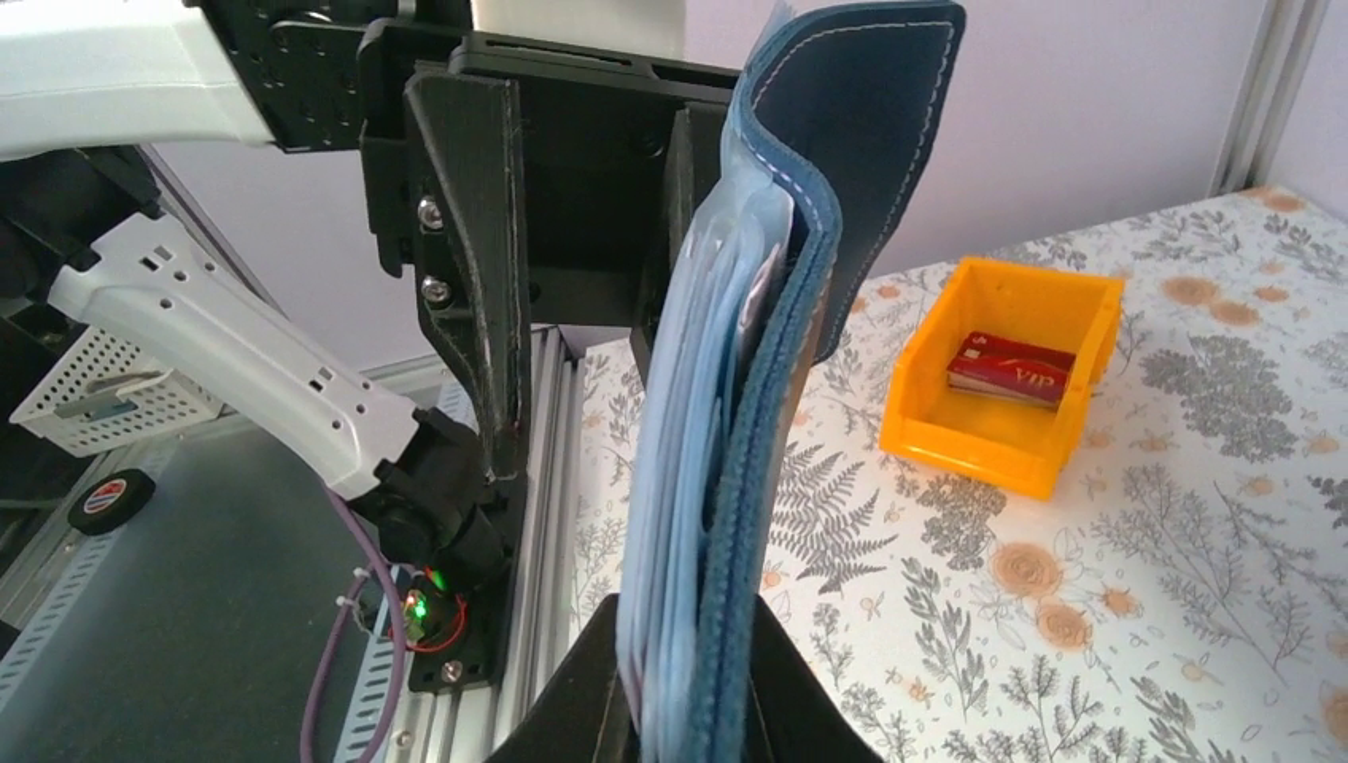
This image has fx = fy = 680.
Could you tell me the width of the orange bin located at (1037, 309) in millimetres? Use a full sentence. The breadth of the orange bin located at (1037, 309) is about 122 millimetres.
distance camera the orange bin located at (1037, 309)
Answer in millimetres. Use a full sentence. The estimated depth of the orange bin located at (1037, 309) from the camera is 542 millimetres.
